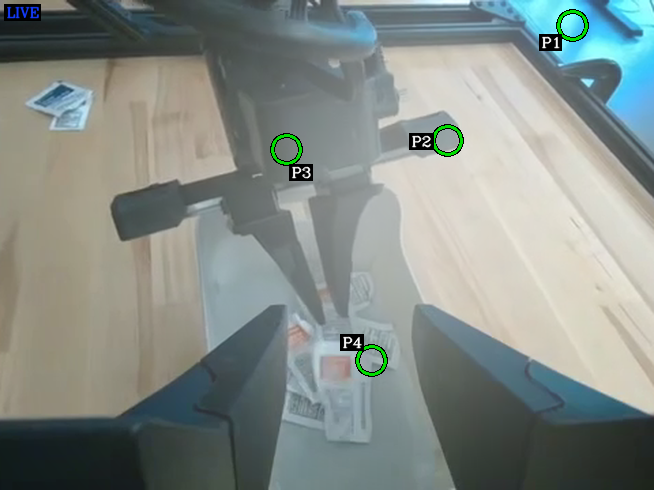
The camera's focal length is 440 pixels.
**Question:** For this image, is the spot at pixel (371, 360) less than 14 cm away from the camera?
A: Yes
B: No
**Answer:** B

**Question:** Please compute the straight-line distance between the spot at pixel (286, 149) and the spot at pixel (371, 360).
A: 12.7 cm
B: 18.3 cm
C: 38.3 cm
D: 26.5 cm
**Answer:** B

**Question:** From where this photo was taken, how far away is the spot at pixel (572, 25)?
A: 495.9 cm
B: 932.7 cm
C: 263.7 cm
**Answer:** C

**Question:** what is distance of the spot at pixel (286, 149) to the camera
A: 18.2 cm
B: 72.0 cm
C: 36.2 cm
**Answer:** A

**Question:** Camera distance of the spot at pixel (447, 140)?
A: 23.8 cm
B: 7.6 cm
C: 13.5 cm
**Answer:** A

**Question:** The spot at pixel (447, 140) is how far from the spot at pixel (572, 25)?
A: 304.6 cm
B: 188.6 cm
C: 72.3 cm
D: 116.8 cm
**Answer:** A

